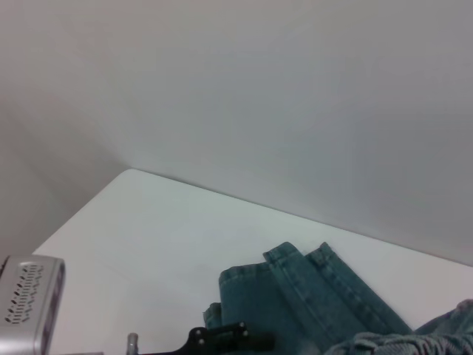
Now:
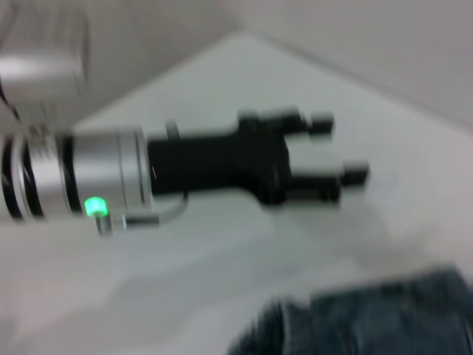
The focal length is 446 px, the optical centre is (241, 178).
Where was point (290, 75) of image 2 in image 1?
[168, 189]
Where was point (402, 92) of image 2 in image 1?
[238, 187]
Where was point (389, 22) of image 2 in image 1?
[212, 148]
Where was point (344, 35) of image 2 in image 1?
[191, 158]
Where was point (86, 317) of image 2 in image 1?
out of view
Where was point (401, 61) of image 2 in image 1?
[229, 169]
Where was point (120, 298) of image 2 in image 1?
out of view
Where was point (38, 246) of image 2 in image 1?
out of view
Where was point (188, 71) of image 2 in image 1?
[88, 203]
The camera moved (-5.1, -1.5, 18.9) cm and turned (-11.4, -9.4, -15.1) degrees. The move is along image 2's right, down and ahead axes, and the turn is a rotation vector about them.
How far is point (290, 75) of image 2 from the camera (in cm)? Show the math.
In image 1: (168, 189)
Lens distortion: small
Without the rotation = (168, 189) rotated by (11.4, 9.4, 15.1) degrees = (252, 91)
Disparity in x = 252 - 290 = -38 px
Pixels from centre = 252 - 241 = 11 px
Depth = (focal length × move right - pixels from centre × move ahead) / disparity = (446 × (-5.1) - 11 × 18.9) / (-38) = (-2274.6 - 207.9) / (-38) = -2482.5 / (-38) = 65.3 cm
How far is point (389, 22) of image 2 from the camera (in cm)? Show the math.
In image 1: (212, 148)
Lens distortion: small
Without the rotation = (212, 148) rotated by (11.4, 9.4, 15.1) degrees = (306, 60)
Disparity in x = 306 - 389 = -83 px
Pixels from centre = 306 - 241 = 65 px
Depth = (focal length × move right - pixels from centre × move ahead) / disparity = (446 × (-5.1) - 65 × 18.9) / (-83) = (-2274.6 - 1228.5) / (-83) = -3503.1 / (-83) = 42.2 cm
